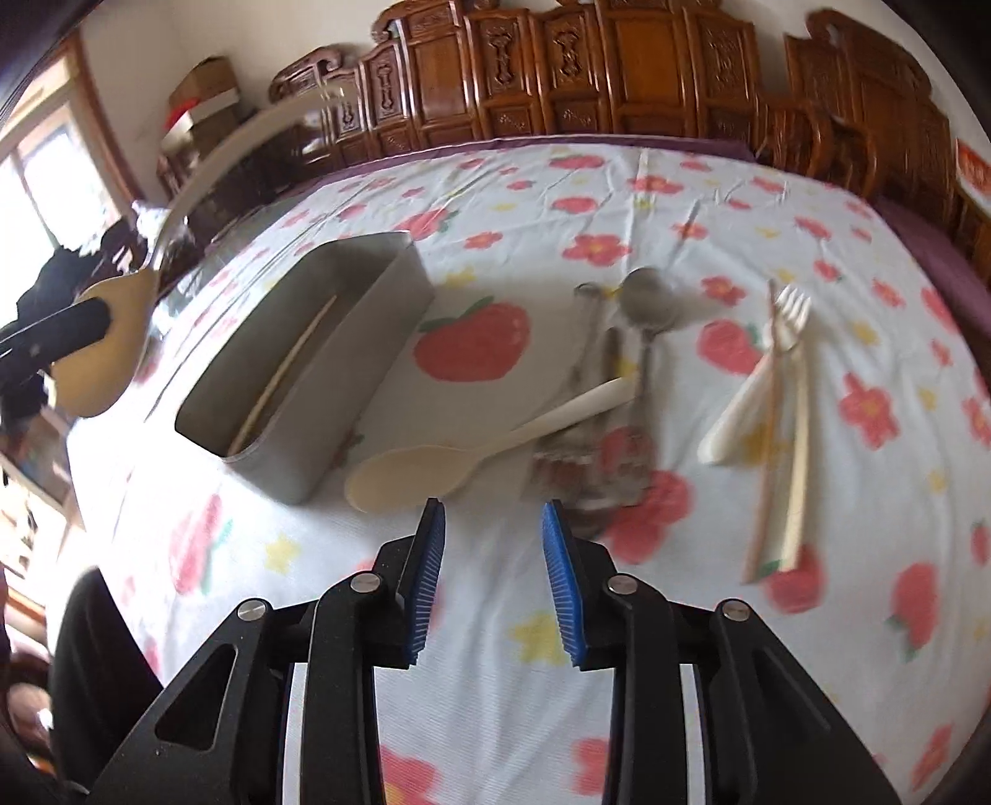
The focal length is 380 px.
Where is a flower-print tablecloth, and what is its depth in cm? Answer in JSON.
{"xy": [620, 186], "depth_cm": 36.3}
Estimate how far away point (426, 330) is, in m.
0.267
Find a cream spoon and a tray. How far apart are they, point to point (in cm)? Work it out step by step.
Cream spoon: pixel (471, 452), depth ≈ 19.8 cm
Tray: pixel (372, 298), depth ≈ 22.0 cm
Gap across the image ≈ 11.2 cm
Depth gap = 22.0 − 19.8 = 2.2 cm
Total distance = √(gap across the image² + depth gap²) = √(11.2² + 2.2²) = 11.4 cm
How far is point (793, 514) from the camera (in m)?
0.136
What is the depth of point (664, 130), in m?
0.814
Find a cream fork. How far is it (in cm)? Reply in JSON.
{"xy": [787, 329], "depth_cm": 19.4}
